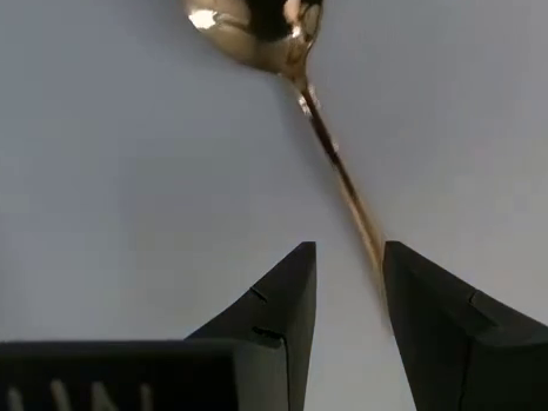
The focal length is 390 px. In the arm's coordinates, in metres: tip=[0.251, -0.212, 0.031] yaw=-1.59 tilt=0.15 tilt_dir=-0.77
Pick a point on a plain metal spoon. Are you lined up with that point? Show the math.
Plain metal spoon: pixel (300, 68)
Spot straight below the gripper: (341, 226)
Gap right in the image: about -0.015 m
Gap up in the image: about 0.055 m
Image right, in the arm's axes = (cos(yaw), sin(yaw)) = (cos(-1.59), sin(-1.59)) = (-0.019, -1.000)
Image up, in the arm's axes = (-sin(yaw), cos(yaw)) = (1.000, -0.019)
Move = gap right * image right + gap up * image up = -0.015 * (-0.019, -1.000) + 0.055 * (1.000, -0.019) = (0.055, 0.014) m
New position = tip + move = (0.251, -0.212) + (0.055, 0.014) = (0.306, -0.198) m
Length of the move = sqrt(0.055^2 + 0.014^2) = 0.057 m
Lined up (within 0.02 m)? 0.057 >= 0.02, so no
